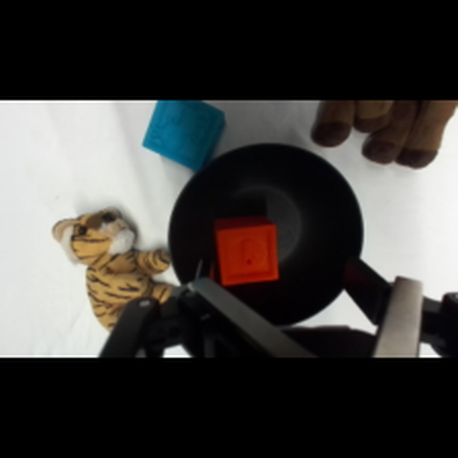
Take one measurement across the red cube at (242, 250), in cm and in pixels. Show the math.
Physical size ≈ 4.8 cm
Edges: (218, 253), (277, 247)
Size in the image = sqrt((277 - 218)^2 + (253 - 247)^2) = 59 px
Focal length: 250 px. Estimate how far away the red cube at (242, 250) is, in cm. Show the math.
Distance from the camera = focal length * physical size / size in the image = 250 * 4.8 / 59 = 20.3 cm
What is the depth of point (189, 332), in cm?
10.4
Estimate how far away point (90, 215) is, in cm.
25.3
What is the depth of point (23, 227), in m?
0.293
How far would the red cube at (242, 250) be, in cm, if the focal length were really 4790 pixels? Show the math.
Distance from the camera = focal length * physical size / size in the image = 4790 * 4.8 / 59 = 389.7 cm
